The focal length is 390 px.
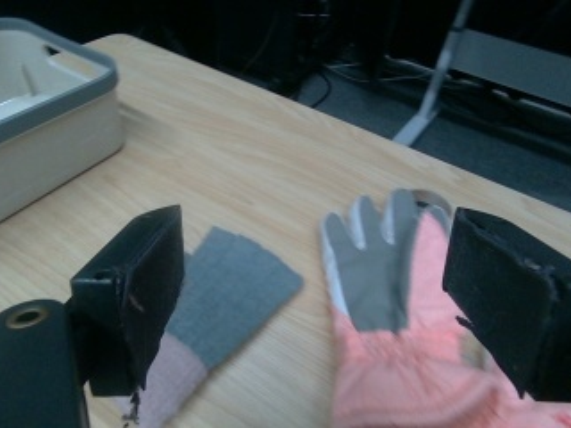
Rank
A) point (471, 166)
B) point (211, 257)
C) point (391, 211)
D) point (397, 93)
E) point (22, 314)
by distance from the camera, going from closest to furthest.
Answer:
point (22, 314) → point (211, 257) → point (391, 211) → point (471, 166) → point (397, 93)

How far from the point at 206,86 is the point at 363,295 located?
0.375 meters

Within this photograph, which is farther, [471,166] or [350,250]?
[471,166]

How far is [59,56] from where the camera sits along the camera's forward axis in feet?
1.343

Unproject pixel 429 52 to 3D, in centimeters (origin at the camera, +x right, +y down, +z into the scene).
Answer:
(62.7, -70.6, 170.2)

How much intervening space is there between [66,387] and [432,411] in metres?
0.206

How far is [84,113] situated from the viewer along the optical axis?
34.2 centimetres

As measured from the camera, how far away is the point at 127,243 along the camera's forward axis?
74 mm

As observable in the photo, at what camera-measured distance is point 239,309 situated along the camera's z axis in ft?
0.917

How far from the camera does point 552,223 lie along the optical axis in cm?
38.9

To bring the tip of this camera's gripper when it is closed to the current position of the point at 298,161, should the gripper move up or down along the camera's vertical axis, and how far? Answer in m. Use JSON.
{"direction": "up", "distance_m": 0.064}

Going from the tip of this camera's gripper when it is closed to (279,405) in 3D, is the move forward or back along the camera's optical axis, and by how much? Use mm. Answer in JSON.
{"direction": "forward", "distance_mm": 134}

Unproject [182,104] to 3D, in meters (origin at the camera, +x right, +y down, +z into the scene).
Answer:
(-0.129, -0.138, 0.485)

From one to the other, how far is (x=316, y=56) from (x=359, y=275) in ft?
5.532

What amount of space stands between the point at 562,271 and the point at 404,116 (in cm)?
169.8

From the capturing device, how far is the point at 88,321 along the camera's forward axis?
0.063 m

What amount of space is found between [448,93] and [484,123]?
0.706 ft

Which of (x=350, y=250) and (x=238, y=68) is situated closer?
(x=350, y=250)

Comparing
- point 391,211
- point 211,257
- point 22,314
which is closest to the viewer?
point 22,314

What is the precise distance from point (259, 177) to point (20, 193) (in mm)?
216

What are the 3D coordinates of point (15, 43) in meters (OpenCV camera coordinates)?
(-0.301, -0.190, 0.421)

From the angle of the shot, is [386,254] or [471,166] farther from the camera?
[471,166]

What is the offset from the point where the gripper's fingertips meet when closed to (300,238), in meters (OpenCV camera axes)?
(0.007, 0.015, 0.234)

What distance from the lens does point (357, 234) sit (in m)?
0.322

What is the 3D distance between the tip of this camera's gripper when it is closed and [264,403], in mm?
177

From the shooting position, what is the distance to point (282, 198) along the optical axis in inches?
14.95

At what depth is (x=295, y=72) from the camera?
1641 mm
